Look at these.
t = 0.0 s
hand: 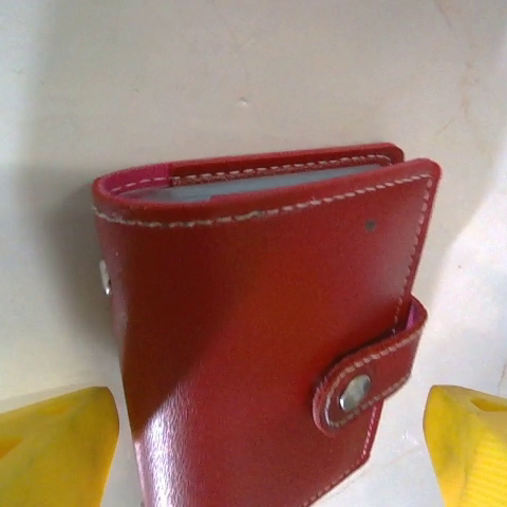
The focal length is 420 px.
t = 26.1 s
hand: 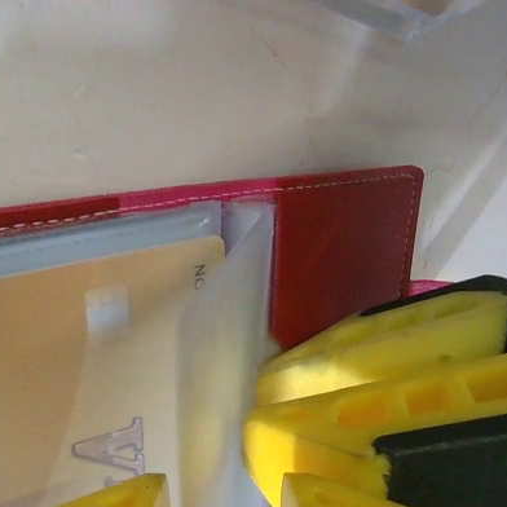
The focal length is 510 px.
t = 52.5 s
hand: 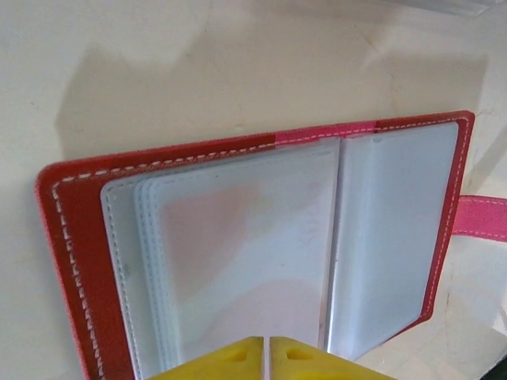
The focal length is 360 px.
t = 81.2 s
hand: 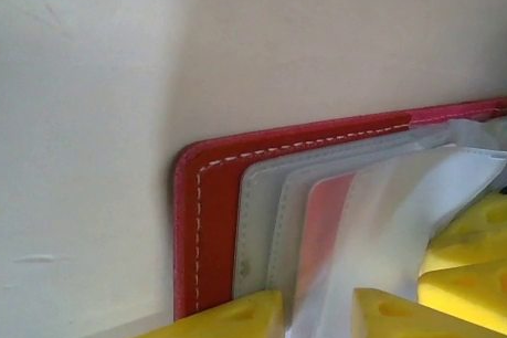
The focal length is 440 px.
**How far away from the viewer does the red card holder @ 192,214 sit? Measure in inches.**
2.9 inches or so.

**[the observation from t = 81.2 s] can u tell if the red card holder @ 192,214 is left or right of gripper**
Left.

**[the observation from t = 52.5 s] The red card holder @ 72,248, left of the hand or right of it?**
Left.

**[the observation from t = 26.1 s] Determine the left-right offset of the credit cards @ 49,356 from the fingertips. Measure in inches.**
Best guess: 1.2 inches to the left.

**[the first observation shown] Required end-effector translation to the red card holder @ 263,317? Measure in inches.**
0.1 inches to the left, 1.1 inches up and 0.1 inches back, relative to the hand.

